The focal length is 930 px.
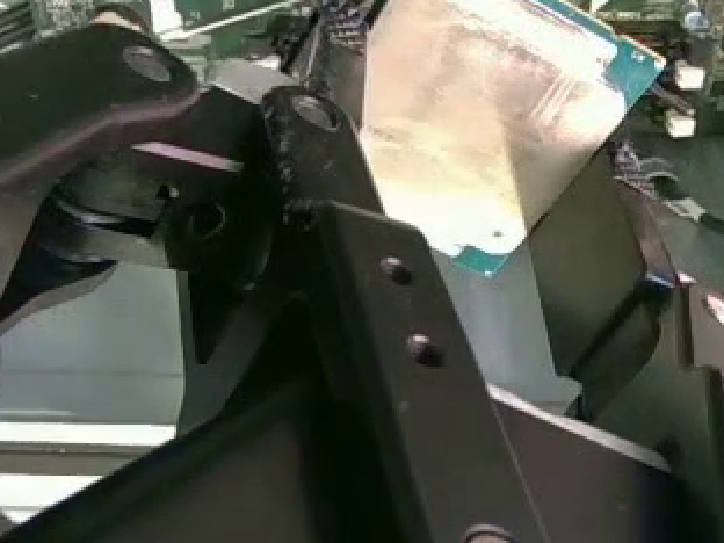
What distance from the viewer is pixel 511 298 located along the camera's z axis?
281 millimetres

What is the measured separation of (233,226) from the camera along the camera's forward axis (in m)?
0.110

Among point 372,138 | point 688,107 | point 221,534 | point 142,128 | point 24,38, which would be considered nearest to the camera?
point 221,534

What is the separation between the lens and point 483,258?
16.3cm

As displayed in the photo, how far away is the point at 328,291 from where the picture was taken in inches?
3.31

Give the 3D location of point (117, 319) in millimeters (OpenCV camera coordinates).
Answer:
(-70, 13, 272)

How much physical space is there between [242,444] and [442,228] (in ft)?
0.298

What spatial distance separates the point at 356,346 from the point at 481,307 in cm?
20.1

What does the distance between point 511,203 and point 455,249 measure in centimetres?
1.4

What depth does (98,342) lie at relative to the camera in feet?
0.859

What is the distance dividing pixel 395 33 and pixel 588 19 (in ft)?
0.096

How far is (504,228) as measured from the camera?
15.7 centimetres

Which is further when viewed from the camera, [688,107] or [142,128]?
[688,107]

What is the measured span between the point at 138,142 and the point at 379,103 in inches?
2.09

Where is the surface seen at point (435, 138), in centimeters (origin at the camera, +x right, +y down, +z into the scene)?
(1.2, -2.1, 14.6)

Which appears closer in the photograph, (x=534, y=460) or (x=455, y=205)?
(x=534, y=460)

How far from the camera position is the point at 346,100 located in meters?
0.126

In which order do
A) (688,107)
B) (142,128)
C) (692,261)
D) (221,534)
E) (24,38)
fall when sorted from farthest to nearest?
(24,38) → (688,107) → (692,261) → (142,128) → (221,534)

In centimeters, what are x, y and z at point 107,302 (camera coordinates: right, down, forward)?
(-7.5, 0.9, 27.9)

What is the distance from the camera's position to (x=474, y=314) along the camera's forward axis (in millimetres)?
273

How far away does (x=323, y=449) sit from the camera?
76 mm

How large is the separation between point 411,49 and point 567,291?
4.4 cm

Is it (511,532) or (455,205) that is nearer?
(511,532)
